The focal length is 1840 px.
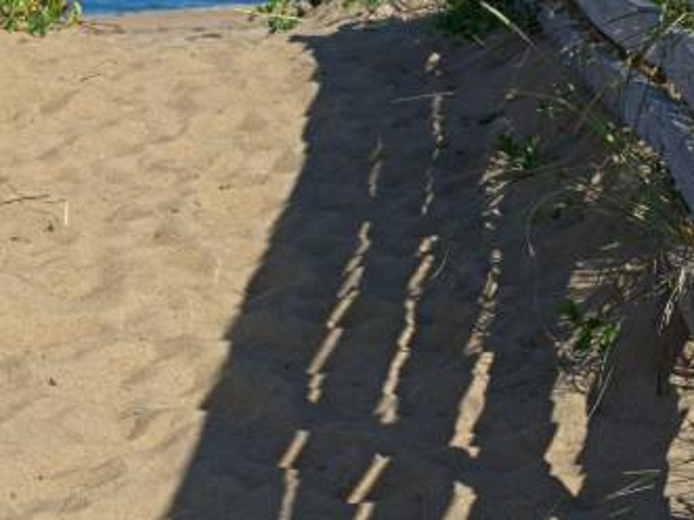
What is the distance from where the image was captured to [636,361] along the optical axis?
182 inches

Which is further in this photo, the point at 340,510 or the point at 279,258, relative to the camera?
the point at 279,258

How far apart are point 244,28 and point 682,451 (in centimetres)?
546

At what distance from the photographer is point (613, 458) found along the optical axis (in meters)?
4.37

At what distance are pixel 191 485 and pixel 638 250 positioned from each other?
1.46 metres

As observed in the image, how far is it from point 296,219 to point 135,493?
2.00 metres

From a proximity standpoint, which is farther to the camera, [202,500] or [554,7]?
[554,7]

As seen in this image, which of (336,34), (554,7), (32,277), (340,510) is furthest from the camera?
(336,34)

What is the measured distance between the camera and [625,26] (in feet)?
17.7

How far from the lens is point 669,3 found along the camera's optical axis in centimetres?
533

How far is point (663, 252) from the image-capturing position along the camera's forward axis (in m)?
4.73

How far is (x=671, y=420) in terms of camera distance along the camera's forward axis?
4.35 metres

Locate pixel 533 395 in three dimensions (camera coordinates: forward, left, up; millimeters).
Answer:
(4779, -478, -347)

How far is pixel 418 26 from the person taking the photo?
8.35 metres

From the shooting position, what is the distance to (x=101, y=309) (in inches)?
218

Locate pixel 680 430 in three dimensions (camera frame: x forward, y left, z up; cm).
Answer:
(430, -76, -39)

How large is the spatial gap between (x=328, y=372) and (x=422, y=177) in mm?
1544

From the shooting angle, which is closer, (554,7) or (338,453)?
(338,453)

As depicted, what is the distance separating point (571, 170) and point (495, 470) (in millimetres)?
1582

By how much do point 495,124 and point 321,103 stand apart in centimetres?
94

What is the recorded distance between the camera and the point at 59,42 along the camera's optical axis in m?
8.10

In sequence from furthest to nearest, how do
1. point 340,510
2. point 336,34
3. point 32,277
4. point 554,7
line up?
1. point 336,34
2. point 554,7
3. point 32,277
4. point 340,510

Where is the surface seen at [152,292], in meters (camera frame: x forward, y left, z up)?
(5.67, 0.60, -0.10)
